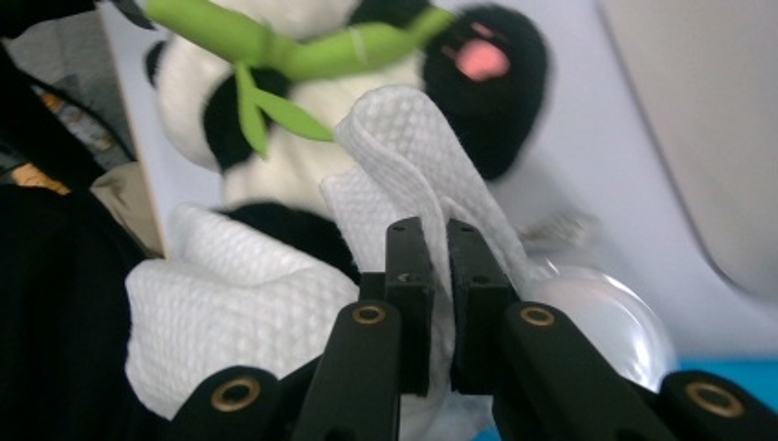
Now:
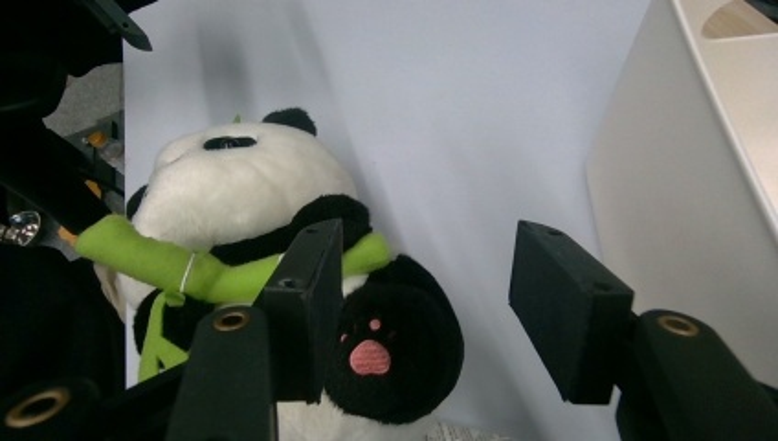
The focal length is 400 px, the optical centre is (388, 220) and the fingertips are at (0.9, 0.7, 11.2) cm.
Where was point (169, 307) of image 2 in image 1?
[254, 69]
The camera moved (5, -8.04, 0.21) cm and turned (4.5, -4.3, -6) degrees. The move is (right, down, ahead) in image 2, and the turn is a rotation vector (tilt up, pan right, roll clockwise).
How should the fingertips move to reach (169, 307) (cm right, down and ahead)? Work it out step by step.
In image 1: (254, 69)
Lens distortion: small
With the camera's turn undone = (254, 69) rotated by (-4.5, 4.3, 6) degrees = (304, 96)
Disparity in y = 96 - 307 = -211 px
Pixels from centre = 96 - 220 = -124 px
Depth = (focal length * move down - pixels from centre * move ahead) / disparity = (400 * (-8.04) - (-124) * 0.21) / (-211) = (-3216 - (-26.04)) / (-211) = -3189.96 / (-211) = 15.1 cm
Right of the camera = (x - centre x) * depth / focal length = (169 - 388) * 15.1 / 400 = -8.3 cm
Down from the camera = (y - centre y) * depth / focal length = (307 - 220) * 15.1 / 400 = 3.3 cm
From the fingertips = (right, down, depth) - fingertips = (-8.3, 3.3, 15.1) - (0.9, 0.7, 11.2) = (-9.2, 2.6, 3.9) cm
Between the fingers? no
